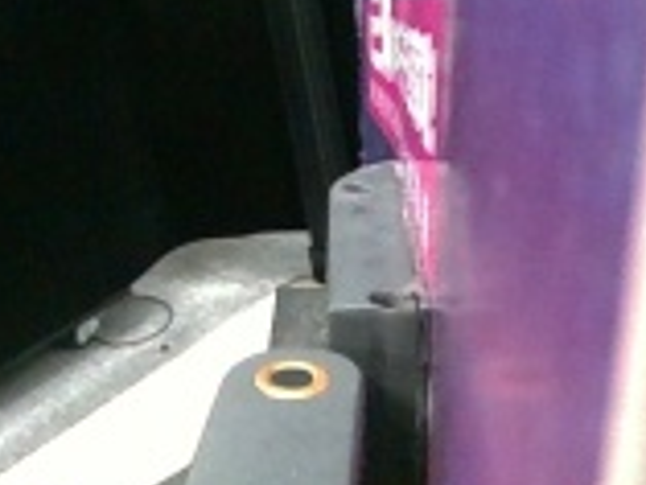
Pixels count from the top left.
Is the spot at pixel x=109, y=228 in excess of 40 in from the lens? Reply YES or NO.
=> YES.
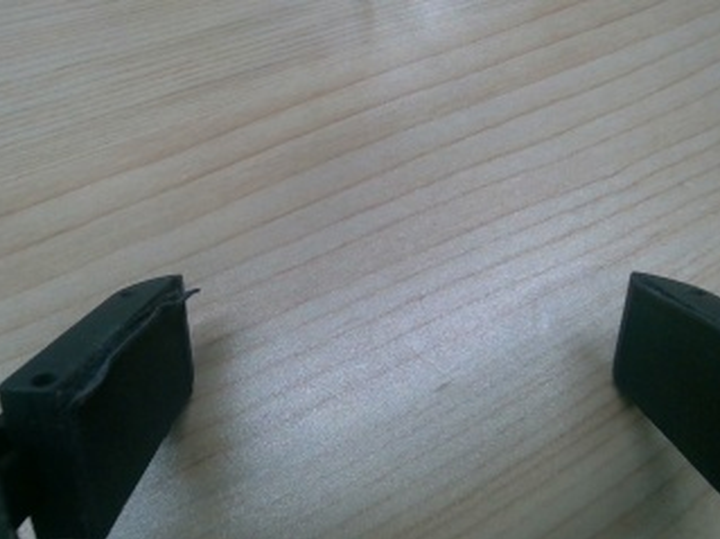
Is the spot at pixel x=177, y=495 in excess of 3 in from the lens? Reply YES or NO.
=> YES.
